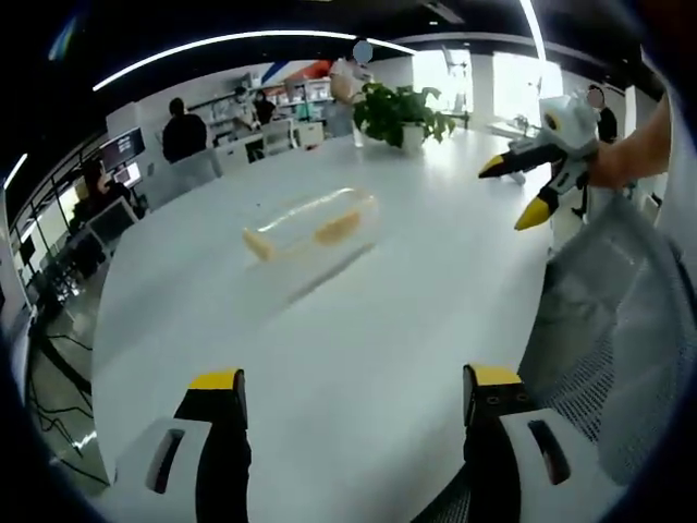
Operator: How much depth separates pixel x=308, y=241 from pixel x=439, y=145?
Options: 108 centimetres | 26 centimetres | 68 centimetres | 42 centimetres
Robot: 68 centimetres
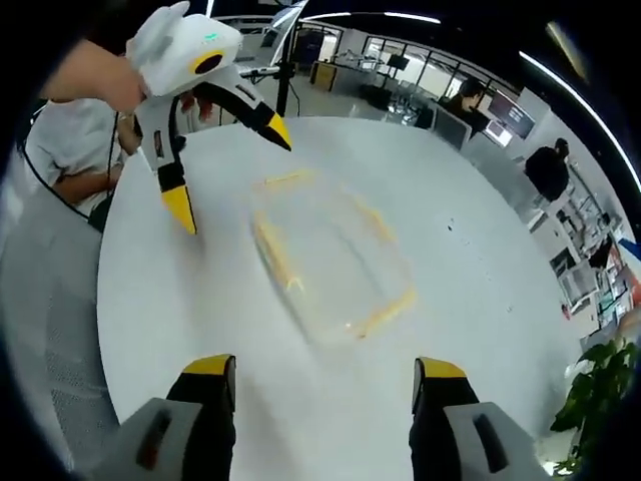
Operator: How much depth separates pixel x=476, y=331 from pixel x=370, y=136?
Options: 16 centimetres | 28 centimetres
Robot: 28 centimetres
